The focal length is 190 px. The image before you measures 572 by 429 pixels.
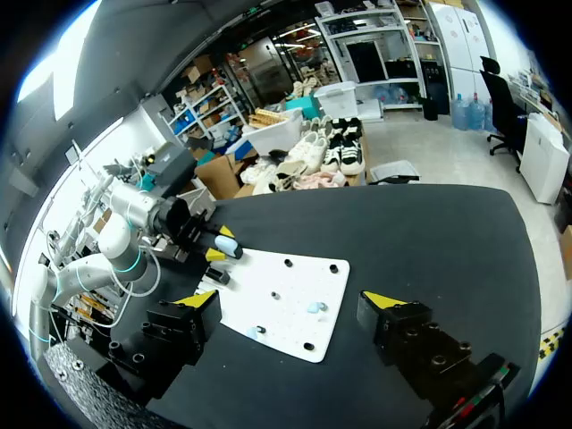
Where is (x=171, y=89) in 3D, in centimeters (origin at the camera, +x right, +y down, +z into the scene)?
(-317.9, -360.8, 331.8)

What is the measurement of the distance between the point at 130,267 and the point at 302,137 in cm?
119.2

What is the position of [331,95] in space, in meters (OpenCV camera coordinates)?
(0.285, -0.897, 1.063)

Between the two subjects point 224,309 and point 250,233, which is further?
point 250,233

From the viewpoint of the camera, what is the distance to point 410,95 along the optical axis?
1.87 metres

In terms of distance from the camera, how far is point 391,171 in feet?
4.61

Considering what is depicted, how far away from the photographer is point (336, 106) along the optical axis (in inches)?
44.45

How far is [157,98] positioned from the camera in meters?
3.41

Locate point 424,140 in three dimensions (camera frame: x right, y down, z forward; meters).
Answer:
(1.523, -0.946, 1.573)

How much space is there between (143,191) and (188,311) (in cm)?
45.4

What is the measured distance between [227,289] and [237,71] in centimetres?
369.5

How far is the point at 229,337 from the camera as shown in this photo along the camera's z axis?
27.2 centimetres

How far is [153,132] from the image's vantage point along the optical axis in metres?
3.63

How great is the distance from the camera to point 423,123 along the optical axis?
5.893ft

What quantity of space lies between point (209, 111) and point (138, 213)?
3811 mm

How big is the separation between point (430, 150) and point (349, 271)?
1978mm

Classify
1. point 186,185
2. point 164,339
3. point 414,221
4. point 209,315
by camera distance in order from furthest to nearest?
point 186,185
point 414,221
point 209,315
point 164,339

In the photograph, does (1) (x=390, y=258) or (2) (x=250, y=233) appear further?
(2) (x=250, y=233)

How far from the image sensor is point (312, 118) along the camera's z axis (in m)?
1.27

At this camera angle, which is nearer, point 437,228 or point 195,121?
point 437,228

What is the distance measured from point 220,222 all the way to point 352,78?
9.638ft

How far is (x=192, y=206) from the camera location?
0.50 meters

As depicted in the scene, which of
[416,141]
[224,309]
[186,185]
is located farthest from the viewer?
[416,141]
